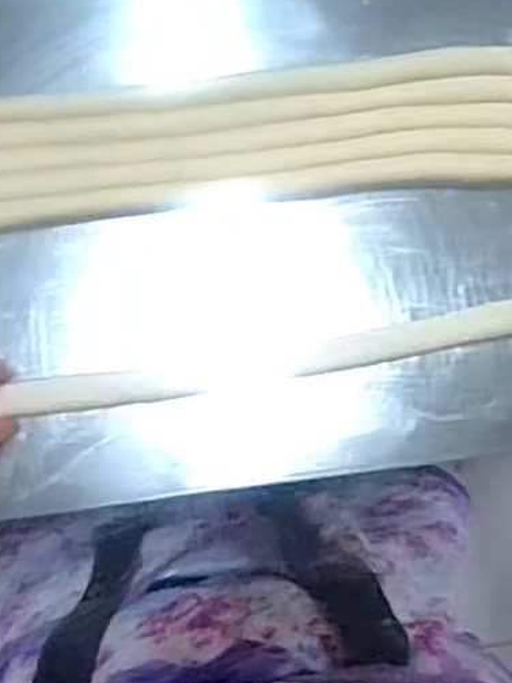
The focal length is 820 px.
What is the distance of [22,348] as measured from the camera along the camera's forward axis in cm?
53.2

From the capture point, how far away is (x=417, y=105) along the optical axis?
524 millimetres

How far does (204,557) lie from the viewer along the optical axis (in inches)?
19.78

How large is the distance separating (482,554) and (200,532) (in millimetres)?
933

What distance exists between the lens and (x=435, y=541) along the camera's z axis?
1.818 feet

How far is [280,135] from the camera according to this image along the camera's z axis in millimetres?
536

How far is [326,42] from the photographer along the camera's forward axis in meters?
0.556

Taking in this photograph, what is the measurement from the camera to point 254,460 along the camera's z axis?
55.5cm

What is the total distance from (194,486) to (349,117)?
26.2cm

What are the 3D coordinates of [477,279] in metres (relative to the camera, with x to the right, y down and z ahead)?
(0.142, -0.042, 0.530)

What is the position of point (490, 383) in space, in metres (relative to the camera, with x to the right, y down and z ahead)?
(0.148, 0.025, 0.530)

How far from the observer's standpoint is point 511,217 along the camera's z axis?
536 millimetres

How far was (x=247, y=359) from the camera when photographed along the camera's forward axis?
554 millimetres

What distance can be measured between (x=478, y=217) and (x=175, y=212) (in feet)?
0.654

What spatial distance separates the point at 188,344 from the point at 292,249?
0.095 meters

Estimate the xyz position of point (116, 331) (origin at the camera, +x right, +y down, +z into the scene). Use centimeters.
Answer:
(-9.3, -0.8, 54.8)

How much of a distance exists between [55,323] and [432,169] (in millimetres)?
267

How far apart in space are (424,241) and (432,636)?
23.4 centimetres
